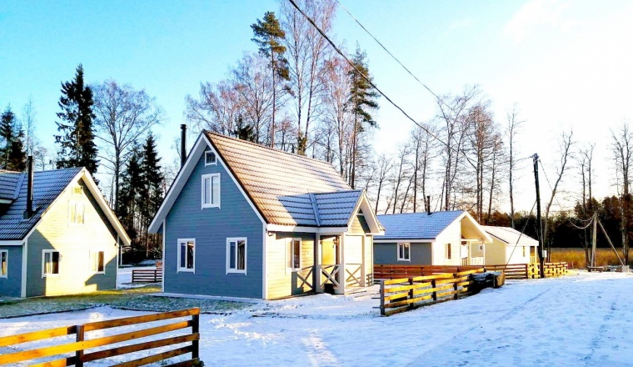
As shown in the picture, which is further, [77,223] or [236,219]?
[77,223]

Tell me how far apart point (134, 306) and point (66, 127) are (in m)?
33.4

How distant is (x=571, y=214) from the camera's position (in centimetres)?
6122

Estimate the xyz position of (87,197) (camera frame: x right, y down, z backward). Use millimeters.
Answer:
(-11367, 681, -27156)

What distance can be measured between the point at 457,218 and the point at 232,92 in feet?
58.8

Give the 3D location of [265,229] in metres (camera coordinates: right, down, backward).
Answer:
(-1.91, 1.72, -20.45)

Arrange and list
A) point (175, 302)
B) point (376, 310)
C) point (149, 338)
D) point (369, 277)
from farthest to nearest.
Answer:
point (369, 277) → point (175, 302) → point (376, 310) → point (149, 338)

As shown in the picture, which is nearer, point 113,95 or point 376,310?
point 376,310

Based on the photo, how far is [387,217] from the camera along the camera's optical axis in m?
39.9

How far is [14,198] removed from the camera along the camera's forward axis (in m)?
26.4

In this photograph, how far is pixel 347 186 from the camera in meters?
29.3

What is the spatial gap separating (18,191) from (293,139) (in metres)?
19.4

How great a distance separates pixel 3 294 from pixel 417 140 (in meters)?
38.2

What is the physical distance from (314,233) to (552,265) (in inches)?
782

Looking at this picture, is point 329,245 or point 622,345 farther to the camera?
point 329,245

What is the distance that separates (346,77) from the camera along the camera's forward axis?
129 ft

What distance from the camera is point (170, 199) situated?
77.4 ft

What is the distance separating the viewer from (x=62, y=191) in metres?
25.4

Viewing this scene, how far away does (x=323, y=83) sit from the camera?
126 ft

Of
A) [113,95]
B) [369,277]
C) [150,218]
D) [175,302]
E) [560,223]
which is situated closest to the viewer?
[175,302]

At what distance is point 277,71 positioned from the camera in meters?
38.3

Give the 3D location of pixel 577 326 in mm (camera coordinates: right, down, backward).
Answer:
(6203, 3393, -13023)

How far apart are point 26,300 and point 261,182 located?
10.8 meters
